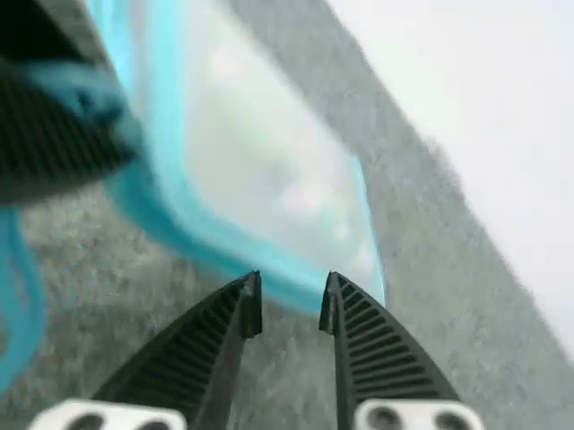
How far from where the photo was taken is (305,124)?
0.322 metres

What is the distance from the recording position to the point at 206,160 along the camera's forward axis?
25.2cm

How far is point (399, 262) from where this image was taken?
0.310 m

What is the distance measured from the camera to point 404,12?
1.240 ft

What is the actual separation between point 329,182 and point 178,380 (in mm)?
234

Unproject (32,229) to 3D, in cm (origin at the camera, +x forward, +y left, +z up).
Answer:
(18.4, 11.9, -0.7)

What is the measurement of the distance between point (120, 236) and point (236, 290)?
10.7 centimetres

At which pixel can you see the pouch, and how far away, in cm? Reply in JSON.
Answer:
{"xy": [261, 171], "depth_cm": 27.4}

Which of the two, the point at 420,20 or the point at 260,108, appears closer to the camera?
the point at 260,108

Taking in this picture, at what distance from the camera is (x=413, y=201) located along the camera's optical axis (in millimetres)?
350

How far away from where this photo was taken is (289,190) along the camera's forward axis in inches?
11.09

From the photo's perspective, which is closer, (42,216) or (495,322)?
(42,216)

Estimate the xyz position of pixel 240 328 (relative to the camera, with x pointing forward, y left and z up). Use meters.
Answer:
(0.115, 0.016, -0.032)

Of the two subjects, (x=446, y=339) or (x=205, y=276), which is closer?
(x=205, y=276)

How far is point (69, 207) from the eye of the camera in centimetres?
19.6

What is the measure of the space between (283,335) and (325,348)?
2.8 cm

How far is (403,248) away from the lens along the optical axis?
0.318 meters

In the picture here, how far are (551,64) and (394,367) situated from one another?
0.342 m
